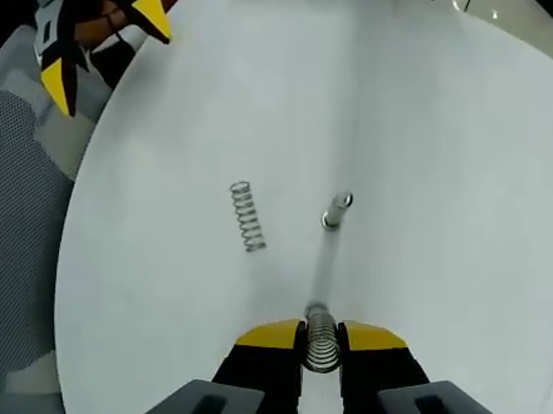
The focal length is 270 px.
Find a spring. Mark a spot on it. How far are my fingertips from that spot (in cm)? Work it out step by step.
Where the fingertips would meet: at (324, 329), depth ≈ 12.5 cm
Spring: at (239, 190), depth ≈ 20.6 cm
Ahead = object depth - fingertip depth = 20.6 - 12.5 = 8.1 cm
Right of the fingertips ≈ -6.5 cm
Down from the fingertips ≈ -7.6 cm
Total distance = sqrt(ahead^2 + right^2 + down^2) = sqrt(8.1^2 + (-6.5)^2 + (-7.6)^2) = 12.9 cm
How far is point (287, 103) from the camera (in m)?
0.231
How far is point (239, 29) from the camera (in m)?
0.260
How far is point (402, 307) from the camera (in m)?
0.188
